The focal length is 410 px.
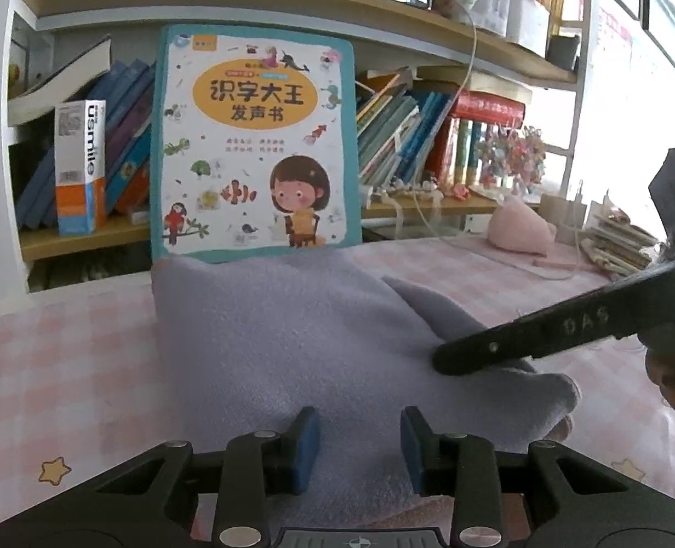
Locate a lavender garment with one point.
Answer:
(305, 334)

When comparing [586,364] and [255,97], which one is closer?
[586,364]

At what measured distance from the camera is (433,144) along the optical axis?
0.670m

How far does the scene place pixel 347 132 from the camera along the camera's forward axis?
1.609ft

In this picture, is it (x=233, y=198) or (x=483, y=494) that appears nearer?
(x=483, y=494)

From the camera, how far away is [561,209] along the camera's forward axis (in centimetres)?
69.8

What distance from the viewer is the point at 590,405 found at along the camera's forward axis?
24.5 cm

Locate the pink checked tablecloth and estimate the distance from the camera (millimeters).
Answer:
(31,367), 239 millimeters

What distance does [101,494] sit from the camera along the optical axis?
0.202ft

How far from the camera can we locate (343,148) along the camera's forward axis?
0.490 metres

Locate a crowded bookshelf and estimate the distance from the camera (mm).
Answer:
[415, 127], 632 mm

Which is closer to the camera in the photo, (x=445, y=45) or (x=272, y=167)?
(x=272, y=167)

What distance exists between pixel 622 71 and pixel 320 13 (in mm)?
1449

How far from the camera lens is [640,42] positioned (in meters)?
1.227

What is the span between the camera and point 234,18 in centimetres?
46.5

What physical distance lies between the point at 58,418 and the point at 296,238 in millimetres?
321

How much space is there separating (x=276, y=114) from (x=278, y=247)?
0.157 meters

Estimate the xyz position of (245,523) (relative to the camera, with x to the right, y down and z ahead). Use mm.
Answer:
(-16, 42, 59)

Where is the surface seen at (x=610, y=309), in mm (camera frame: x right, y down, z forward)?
(112, 12, 141)
